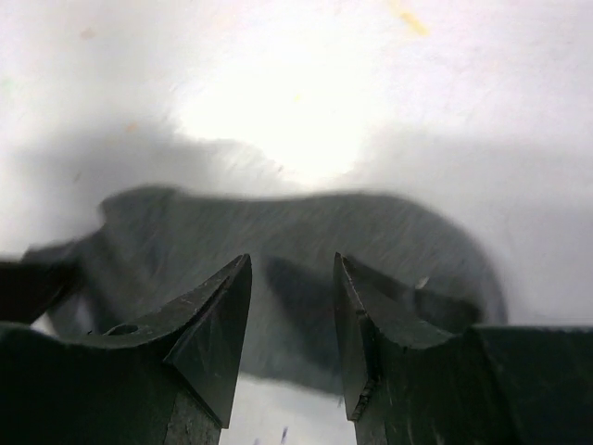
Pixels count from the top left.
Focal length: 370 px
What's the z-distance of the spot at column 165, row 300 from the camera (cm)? 18.1 centimetres
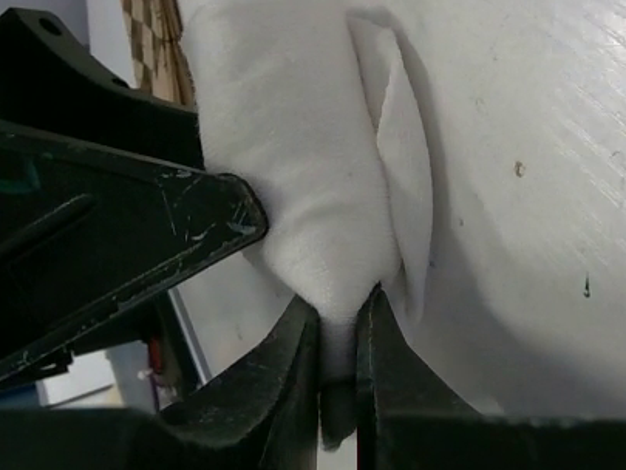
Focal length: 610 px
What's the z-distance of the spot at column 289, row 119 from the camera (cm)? 13.8 centimetres
